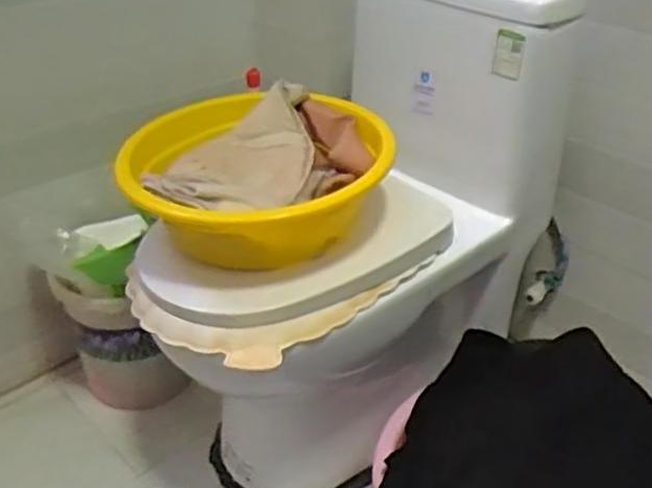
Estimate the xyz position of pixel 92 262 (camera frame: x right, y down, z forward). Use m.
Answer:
(-0.326, 0.025, 1.012)

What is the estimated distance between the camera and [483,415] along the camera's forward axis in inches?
37.63

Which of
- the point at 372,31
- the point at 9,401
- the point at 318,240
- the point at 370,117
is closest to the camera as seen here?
the point at 318,240

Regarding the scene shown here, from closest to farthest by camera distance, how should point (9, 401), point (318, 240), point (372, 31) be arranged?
point (318, 240) < point (372, 31) < point (9, 401)

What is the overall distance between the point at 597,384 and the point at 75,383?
946mm

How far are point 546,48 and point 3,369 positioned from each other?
1.078 m

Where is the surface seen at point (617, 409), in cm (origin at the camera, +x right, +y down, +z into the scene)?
(38.8, 22.0, 91.6)

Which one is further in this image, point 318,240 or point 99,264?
point 99,264

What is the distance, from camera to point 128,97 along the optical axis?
1.697 m

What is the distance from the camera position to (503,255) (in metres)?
1.117

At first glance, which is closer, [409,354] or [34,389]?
[409,354]

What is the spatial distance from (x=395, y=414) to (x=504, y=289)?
281mm

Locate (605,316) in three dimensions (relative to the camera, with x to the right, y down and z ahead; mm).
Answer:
(511, 131, 1259)

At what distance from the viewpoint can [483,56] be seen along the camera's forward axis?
975 mm

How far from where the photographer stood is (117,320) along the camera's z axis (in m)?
1.145

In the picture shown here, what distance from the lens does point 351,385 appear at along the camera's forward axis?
1098 millimetres

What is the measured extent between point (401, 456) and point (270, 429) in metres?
0.219

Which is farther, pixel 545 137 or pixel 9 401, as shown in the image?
pixel 9 401

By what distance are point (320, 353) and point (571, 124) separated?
0.569 meters

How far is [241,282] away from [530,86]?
19.02 inches

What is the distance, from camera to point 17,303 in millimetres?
1277

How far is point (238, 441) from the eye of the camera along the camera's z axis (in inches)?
43.44

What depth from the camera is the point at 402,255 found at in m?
0.936
